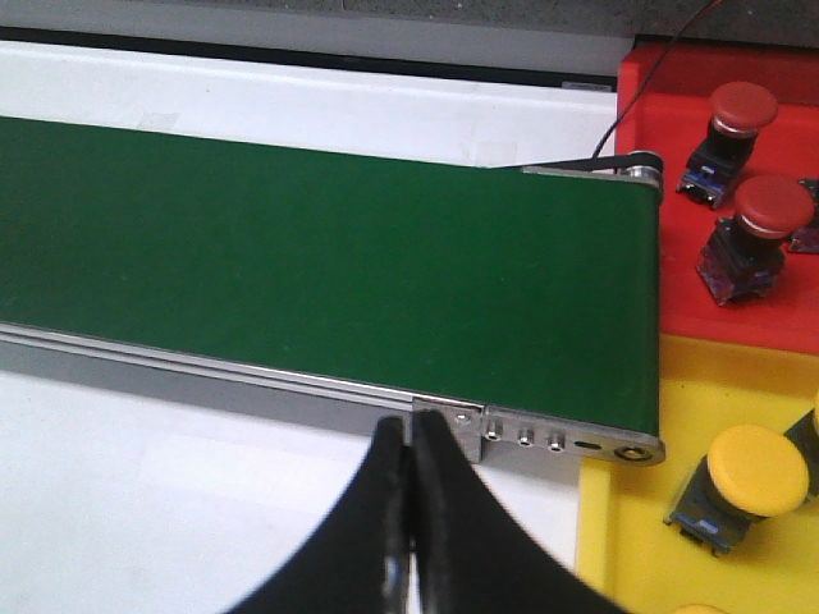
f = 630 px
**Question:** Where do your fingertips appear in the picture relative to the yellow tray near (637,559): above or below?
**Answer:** Above

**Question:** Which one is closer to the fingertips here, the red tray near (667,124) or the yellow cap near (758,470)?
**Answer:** The yellow cap

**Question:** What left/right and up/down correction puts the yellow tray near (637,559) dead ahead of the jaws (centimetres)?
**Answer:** Right by 10.9 centimeters and down by 16.0 centimeters

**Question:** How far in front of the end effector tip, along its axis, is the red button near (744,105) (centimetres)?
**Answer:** 29.1 centimeters

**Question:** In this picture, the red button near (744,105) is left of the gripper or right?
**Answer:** Right

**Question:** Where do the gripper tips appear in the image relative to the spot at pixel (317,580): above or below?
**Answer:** Above

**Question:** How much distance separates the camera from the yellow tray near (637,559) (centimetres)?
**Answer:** 31.0 centimeters

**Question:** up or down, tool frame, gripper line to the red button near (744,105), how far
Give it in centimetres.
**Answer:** Up by 4.3 centimeters

